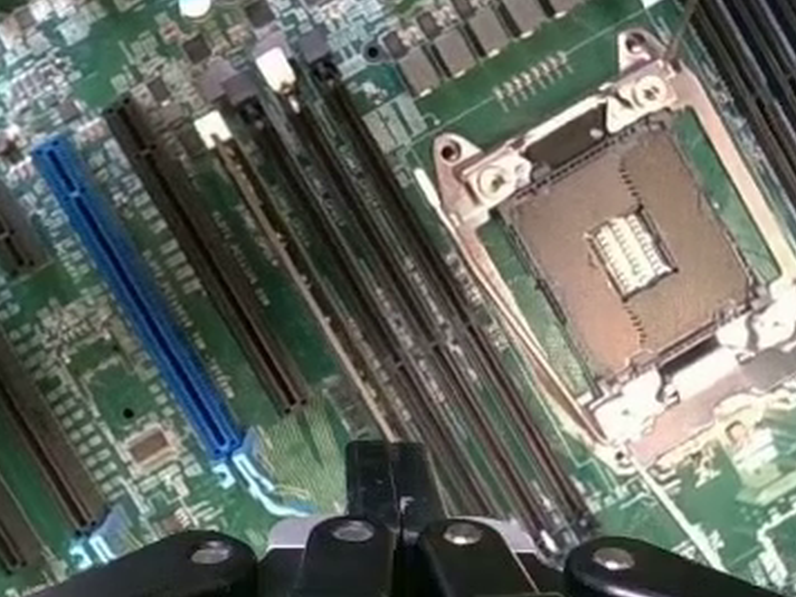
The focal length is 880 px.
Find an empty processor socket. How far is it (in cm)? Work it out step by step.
Pixel: (627, 247)
Edge pixels: (577, 159), (685, 350)
Apparent span = √((685 - 577)² + (350 - 159)²) = 219 px
Actual span ≈ 5.8 cm
Depth = focal length × actual span / apparent span = 880 × 5.8 / 219 = 23.3 cm
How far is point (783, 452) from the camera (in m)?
0.234
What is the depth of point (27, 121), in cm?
22.8
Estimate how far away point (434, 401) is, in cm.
23.1
